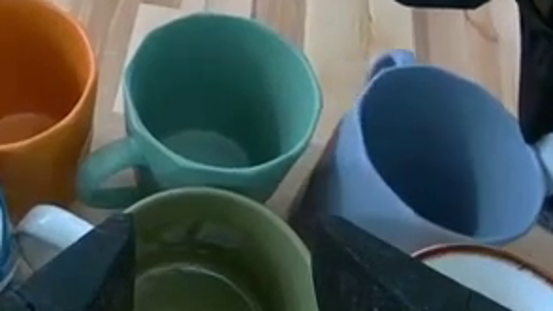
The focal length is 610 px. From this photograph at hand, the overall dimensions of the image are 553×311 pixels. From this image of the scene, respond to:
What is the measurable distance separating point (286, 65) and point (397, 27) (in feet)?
0.82

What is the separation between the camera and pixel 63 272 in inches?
3.04

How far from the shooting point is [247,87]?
1.029 ft

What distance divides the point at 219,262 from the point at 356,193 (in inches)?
3.12

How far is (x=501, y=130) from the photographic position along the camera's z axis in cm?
30.2

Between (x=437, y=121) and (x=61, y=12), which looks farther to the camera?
(x=437, y=121)

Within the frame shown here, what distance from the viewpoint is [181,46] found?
293 mm

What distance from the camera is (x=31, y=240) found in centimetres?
23.9

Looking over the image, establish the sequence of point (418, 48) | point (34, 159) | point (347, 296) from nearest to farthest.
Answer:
1. point (347, 296)
2. point (34, 159)
3. point (418, 48)

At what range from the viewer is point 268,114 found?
0.32m

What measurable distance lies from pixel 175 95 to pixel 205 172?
0.08 metres

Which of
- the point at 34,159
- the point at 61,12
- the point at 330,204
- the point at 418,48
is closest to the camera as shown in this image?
the point at 34,159

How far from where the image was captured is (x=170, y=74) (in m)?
0.30

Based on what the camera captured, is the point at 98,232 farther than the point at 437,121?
No

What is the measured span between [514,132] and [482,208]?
3.9 cm

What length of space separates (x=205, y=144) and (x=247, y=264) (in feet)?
0.25

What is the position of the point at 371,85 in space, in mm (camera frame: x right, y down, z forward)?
(42, -32, 289)

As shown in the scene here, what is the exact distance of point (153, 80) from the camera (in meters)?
0.29

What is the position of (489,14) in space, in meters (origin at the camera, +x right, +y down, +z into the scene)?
(0.177, -0.120, 0.547)

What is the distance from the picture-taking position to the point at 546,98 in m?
0.27

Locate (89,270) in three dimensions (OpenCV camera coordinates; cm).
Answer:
(-2.5, 1.5, 7.8)

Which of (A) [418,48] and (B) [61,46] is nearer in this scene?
(B) [61,46]

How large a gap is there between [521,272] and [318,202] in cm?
10.1
